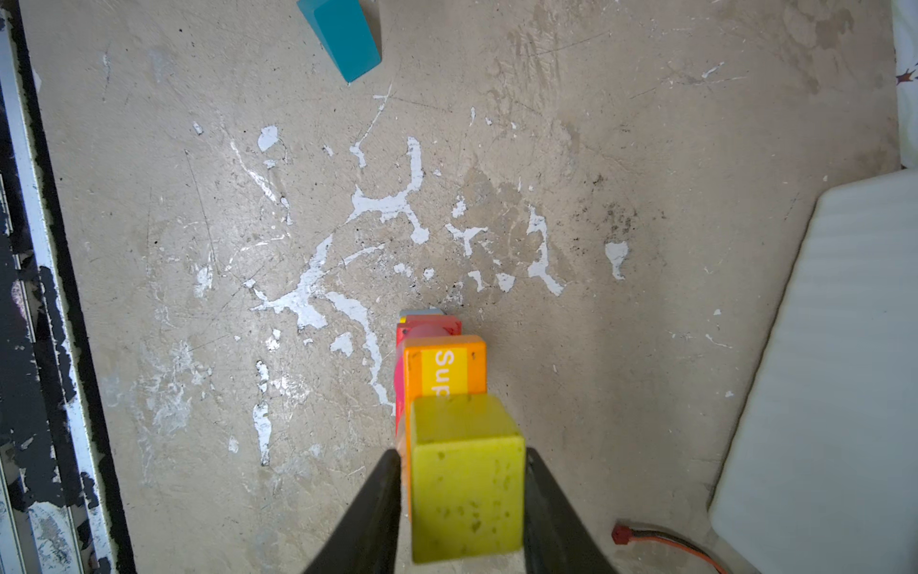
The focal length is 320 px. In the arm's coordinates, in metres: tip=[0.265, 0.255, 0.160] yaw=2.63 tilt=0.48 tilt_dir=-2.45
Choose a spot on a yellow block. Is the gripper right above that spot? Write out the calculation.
Yellow block: pixel (466, 439)
Spot straight below the gripper: (454, 469)
Gap right in the image ≈ 0.001 m
Gap up in the image ≈ 0.015 m
Image right, in the arm's axes = (cos(yaw), sin(yaw)) = (cos(2.63), sin(2.63)) = (-0.872, 0.490)
Image up, in the arm's axes = (-sin(yaw), cos(yaw)) = (-0.490, -0.872)
Move = gap right · image right + gap up · image up = 0.001 · (-0.872, 0.490) + 0.015 · (-0.490, -0.872) = (-0.008, -0.013) m
Goal = tip + move = (0.265, 0.255) + (-0.008, -0.013) = (0.257, 0.242) m
Length of the move = √((-0.008)² + (-0.013)²) = 0.015 m
Lined up (within 0.02 m)? 0.015 < 0.02, so yes
